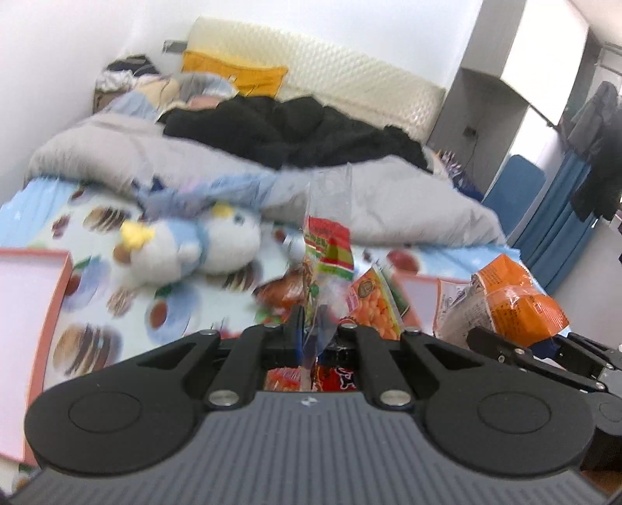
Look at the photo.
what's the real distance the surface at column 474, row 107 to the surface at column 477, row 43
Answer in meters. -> 0.535 m.
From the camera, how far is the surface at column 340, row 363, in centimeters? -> 10.0 cm.
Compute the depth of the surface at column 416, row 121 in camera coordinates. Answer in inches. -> 73.7 in.
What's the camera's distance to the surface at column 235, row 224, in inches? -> 18.1 in.
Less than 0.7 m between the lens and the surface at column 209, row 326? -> Yes.
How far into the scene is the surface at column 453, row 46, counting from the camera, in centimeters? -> 158.7 cm.
